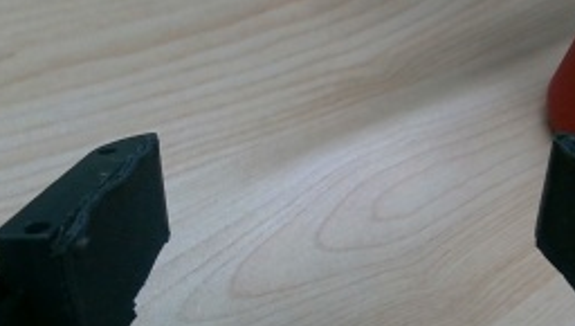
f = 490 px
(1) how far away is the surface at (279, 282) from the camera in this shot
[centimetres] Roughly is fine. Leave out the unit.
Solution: 14
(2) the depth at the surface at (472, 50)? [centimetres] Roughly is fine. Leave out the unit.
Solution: 22
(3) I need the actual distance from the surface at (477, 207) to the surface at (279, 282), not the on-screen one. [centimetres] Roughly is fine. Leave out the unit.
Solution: 7
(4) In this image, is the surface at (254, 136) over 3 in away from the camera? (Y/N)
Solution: Y.
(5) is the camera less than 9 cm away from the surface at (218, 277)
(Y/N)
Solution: N.
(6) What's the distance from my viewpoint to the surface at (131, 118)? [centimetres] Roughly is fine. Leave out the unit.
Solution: 18
